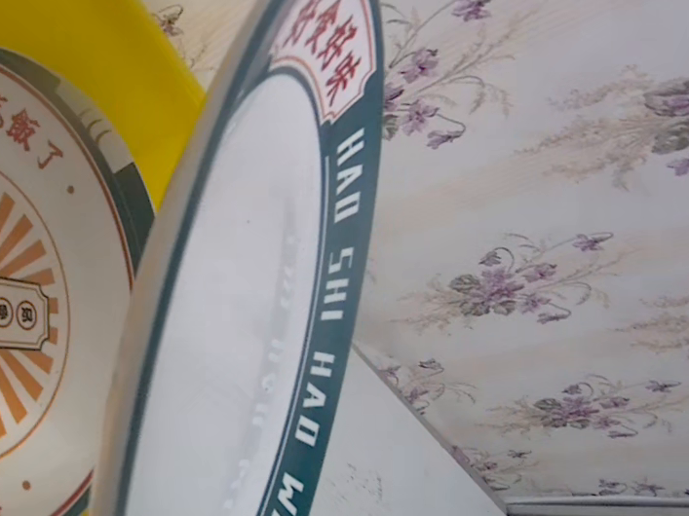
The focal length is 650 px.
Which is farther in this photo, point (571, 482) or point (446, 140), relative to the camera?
point (571, 482)

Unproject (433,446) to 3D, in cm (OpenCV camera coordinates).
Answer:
(7.7, 18.0, 75.3)

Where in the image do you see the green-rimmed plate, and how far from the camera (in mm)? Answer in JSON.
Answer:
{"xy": [249, 315], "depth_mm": 148}

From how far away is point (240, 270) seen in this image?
14.0cm

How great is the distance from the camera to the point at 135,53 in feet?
0.95

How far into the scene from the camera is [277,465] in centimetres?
17.2

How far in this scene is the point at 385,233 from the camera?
584mm

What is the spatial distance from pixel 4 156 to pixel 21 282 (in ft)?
0.16

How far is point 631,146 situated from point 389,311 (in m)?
0.23

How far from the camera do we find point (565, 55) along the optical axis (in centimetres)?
47.6

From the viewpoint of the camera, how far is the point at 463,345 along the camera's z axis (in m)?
0.71

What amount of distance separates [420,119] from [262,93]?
0.38 m

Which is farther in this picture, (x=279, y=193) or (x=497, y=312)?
(x=497, y=312)

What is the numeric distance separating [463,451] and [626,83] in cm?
50.1

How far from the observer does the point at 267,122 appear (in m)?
0.14

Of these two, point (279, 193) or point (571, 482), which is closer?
point (279, 193)

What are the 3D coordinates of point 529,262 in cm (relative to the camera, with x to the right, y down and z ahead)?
(13.5, 0.2, 62.3)

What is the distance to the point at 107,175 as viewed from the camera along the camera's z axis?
0.938 feet
